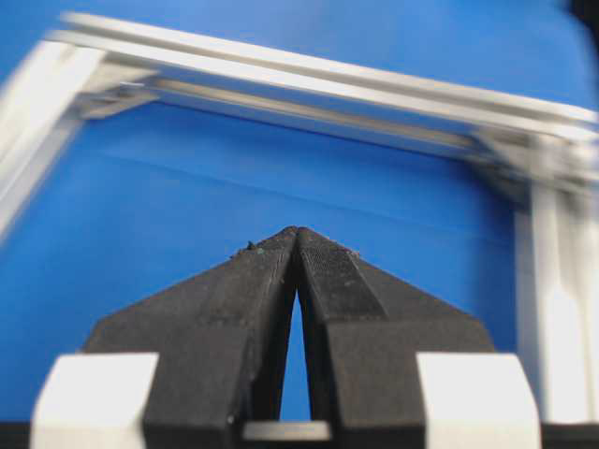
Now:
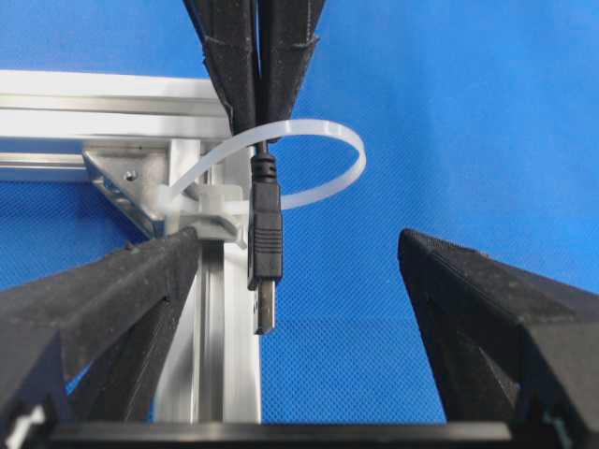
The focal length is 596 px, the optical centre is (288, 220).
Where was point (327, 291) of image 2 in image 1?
out of view
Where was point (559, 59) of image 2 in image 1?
out of view
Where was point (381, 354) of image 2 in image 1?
out of view
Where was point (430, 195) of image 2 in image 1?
out of view
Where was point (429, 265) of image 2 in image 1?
on the gripper
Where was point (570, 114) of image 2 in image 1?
out of view
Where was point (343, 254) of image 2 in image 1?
out of view
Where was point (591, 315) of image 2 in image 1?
on the gripper
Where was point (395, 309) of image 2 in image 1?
out of view
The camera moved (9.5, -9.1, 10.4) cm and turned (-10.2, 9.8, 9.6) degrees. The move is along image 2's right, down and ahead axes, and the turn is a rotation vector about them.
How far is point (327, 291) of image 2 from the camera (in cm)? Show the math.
Match in image 1: out of view, so can't triangulate
Depth: about 21.9 cm
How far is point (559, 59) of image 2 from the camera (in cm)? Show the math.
Match in image 1: out of view, so can't triangulate
Depth: about 30.3 cm
